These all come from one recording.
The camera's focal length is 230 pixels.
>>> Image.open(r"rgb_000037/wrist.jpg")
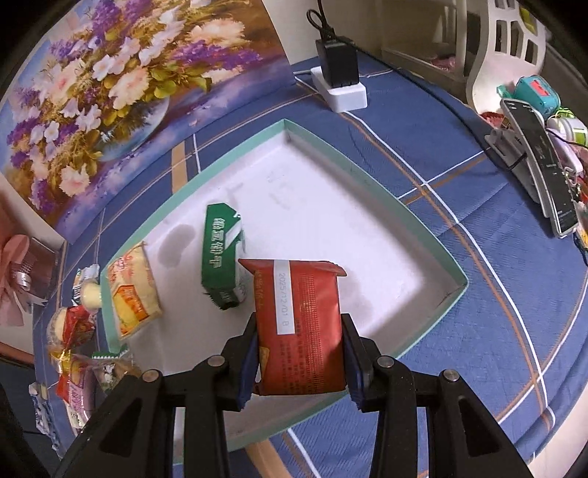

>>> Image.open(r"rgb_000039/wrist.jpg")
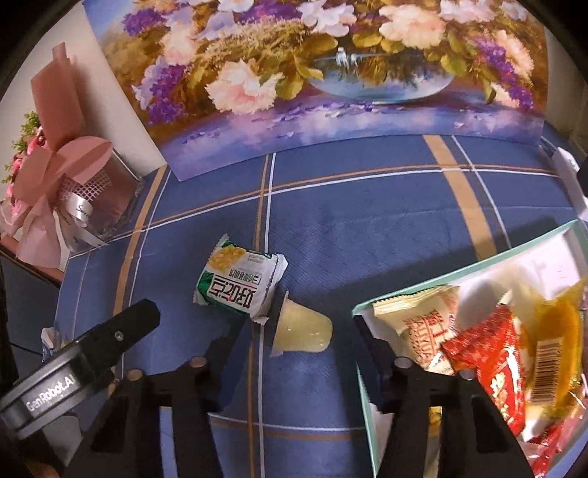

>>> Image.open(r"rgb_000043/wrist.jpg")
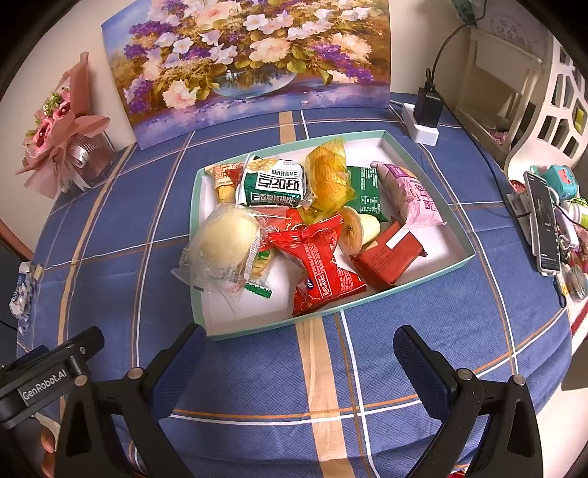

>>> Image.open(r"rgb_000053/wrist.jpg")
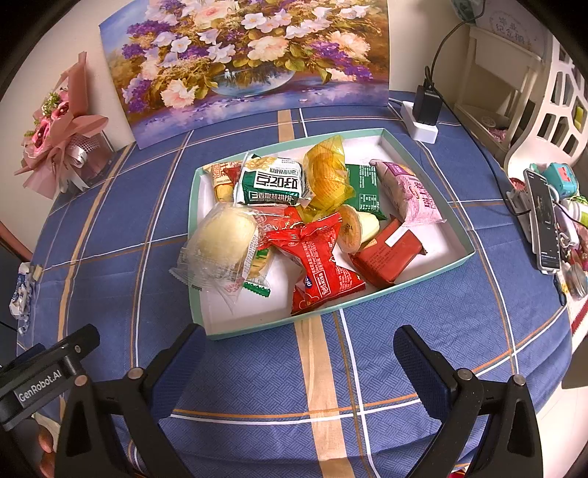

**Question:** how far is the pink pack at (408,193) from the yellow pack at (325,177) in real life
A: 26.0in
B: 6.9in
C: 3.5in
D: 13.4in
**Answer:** C

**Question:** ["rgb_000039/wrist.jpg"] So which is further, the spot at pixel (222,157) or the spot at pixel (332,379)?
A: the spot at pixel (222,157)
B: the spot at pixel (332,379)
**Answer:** A

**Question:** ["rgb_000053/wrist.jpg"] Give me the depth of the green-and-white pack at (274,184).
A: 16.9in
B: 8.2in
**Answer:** B

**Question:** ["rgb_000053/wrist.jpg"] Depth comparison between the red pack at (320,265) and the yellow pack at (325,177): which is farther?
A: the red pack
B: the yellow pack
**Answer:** B

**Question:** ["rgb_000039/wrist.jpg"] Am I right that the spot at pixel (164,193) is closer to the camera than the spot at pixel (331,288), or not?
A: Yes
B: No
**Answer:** B

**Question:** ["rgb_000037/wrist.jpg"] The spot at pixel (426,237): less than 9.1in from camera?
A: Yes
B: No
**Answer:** A

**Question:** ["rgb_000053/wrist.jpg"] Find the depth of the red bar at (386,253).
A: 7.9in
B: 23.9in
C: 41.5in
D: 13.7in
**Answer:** A

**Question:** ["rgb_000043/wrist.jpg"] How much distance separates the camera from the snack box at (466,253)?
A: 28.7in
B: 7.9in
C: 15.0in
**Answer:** B

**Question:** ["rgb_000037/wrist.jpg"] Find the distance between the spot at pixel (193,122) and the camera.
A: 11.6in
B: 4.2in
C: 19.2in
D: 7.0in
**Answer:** A

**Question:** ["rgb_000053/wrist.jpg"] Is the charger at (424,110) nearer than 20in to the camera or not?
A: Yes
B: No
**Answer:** A

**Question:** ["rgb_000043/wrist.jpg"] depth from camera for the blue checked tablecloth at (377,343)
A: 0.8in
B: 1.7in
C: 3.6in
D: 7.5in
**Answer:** D

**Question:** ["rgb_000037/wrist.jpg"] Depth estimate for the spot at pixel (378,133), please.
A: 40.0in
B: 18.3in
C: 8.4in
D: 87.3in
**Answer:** C

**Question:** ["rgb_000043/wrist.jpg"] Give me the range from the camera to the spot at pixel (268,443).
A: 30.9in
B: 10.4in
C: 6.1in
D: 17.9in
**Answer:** C

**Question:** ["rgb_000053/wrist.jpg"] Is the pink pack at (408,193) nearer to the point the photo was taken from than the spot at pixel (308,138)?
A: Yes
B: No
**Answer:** A

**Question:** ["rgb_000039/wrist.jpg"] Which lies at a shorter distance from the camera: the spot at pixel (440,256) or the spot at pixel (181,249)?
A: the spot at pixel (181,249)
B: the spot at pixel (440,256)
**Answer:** B

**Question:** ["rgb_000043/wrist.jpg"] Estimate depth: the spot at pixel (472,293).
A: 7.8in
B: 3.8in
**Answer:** A

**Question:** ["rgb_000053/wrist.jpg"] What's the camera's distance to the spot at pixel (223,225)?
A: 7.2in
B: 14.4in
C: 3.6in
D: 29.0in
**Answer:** A

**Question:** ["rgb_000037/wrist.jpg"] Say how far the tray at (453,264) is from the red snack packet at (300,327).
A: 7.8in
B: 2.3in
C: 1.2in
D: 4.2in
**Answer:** D

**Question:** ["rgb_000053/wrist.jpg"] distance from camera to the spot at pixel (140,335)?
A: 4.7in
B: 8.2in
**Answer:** B

